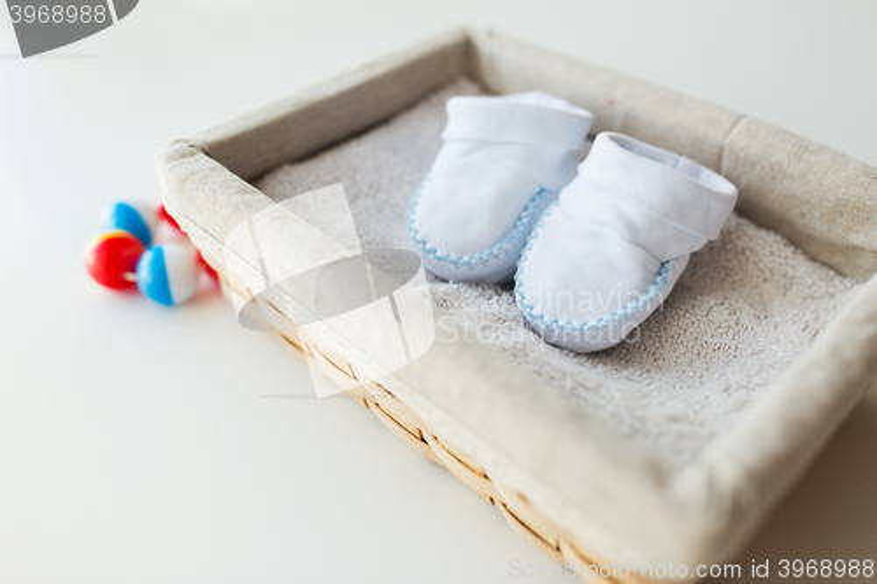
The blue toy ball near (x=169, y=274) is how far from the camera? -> 54.8 centimetres
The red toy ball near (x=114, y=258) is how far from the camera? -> 56.1 centimetres
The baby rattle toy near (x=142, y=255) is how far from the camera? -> 56.5 centimetres
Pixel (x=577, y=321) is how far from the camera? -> 47.5 centimetres
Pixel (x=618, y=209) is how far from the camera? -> 48.4 centimetres
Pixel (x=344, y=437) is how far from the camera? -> 50.3 centimetres
